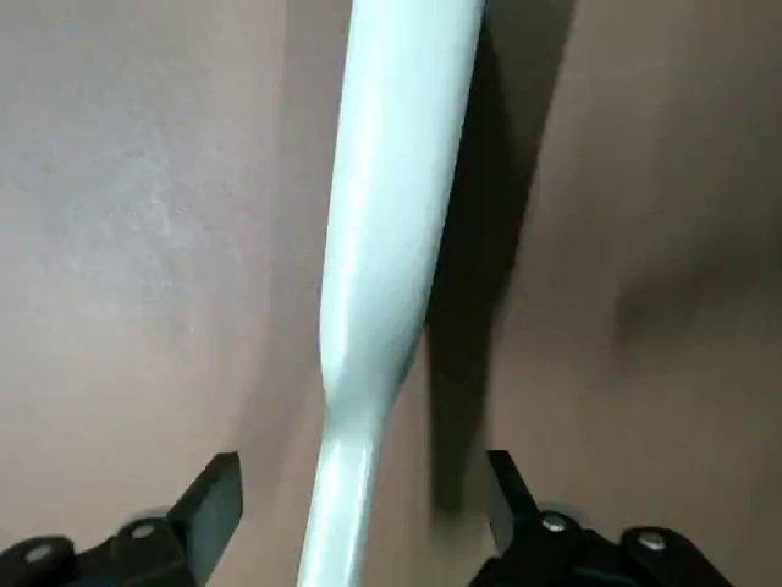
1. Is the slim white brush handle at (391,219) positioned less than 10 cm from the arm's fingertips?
Yes
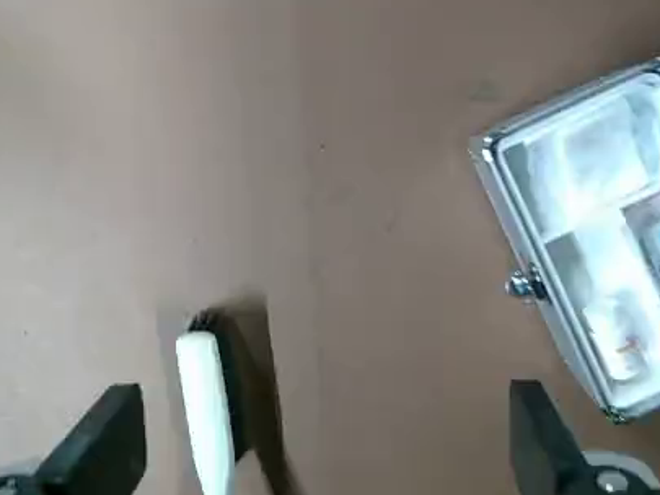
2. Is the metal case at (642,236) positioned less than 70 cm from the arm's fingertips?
Yes
